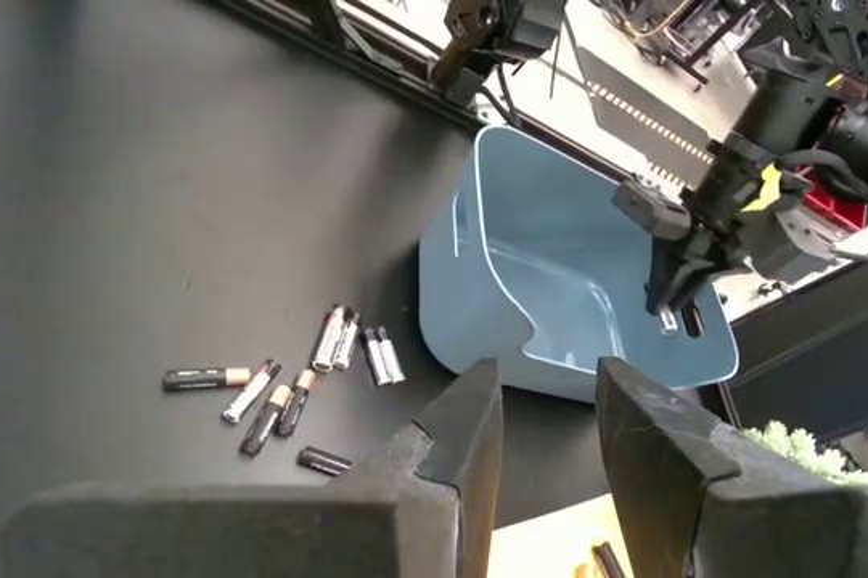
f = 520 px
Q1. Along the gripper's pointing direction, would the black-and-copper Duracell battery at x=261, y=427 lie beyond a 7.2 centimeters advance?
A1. yes

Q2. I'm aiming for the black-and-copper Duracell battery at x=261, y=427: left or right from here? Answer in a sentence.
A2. To bring the tool in line with the black-and-copper Duracell battery at x=261, y=427, nudge it left.

